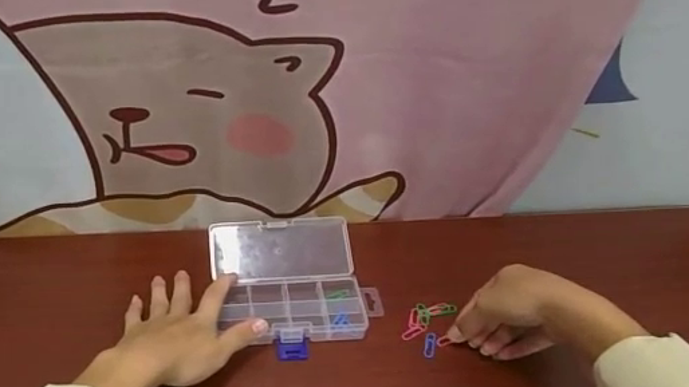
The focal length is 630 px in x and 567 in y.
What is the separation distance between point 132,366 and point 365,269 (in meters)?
0.279

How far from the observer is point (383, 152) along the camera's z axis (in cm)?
66.5

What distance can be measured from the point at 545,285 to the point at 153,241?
392 mm

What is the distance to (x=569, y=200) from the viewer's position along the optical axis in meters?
0.761

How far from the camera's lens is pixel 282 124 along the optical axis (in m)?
0.604

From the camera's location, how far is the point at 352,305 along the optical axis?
1.940ft

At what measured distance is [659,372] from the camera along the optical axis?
0.417 m

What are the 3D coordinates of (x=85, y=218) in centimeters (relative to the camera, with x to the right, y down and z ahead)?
(-27.9, 2.9, 64.5)

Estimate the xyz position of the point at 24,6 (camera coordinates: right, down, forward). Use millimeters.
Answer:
(-250, -165, 468)

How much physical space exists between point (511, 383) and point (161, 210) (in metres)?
0.382

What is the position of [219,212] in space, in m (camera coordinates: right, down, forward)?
(-0.137, 0.023, 0.683)

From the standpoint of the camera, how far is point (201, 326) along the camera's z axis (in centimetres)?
50.3

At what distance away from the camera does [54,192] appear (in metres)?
0.614

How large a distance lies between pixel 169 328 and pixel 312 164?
0.241 m

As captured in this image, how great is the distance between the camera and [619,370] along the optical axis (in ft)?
1.413

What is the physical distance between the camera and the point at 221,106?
58.8 cm
